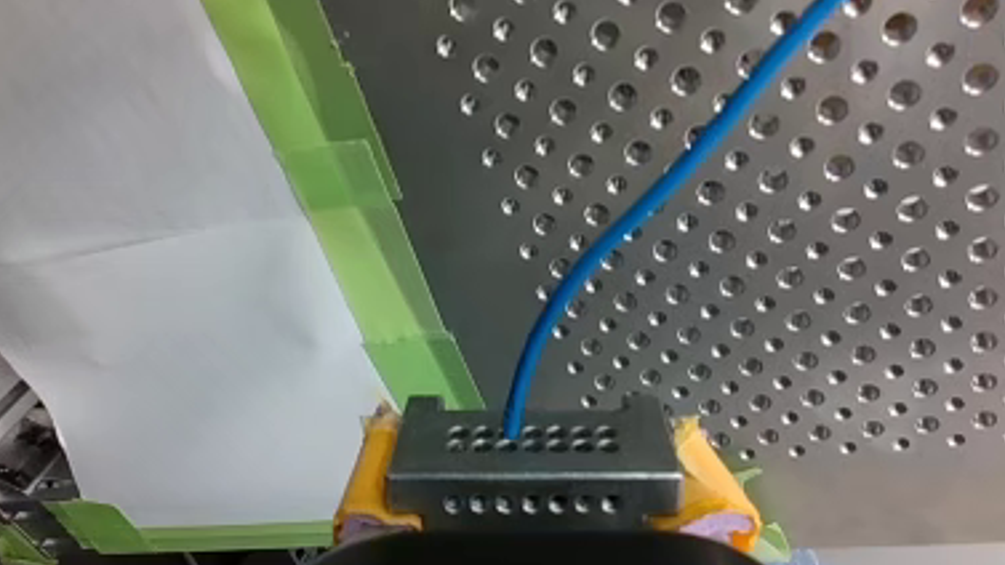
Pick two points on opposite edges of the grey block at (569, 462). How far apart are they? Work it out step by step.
Actual size: about 4.3 cm
Opposite edges: (393, 462), (678, 462)
Size in the image = 678 - 393 = 285 px
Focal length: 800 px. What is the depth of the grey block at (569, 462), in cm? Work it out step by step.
Depth = focal length * actual size / size in the image = 800 * 4.3 / 285 = 12.1 cm
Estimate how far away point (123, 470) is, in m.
0.49
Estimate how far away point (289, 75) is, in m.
0.28
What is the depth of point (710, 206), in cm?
27.7
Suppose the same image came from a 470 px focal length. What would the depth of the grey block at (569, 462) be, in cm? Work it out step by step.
Depth = focal length * actual size / size in the image = 470 * 4.3 / 285 = 7.1 cm
